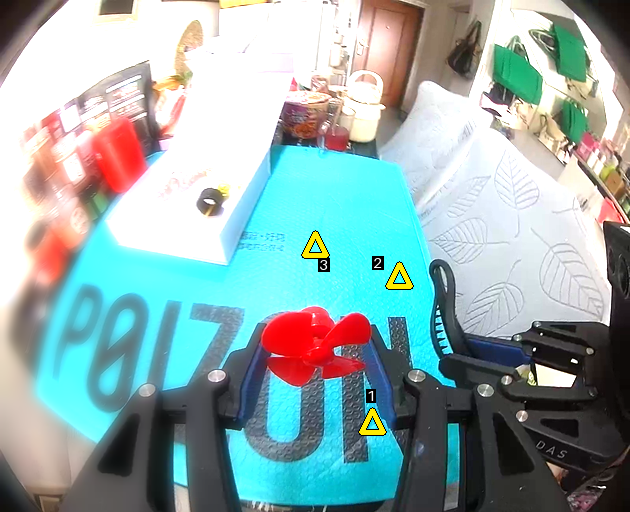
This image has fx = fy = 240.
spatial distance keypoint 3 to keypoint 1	0.244 m
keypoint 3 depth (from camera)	0.348 m
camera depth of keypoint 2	0.327 m
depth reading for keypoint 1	0.213 m
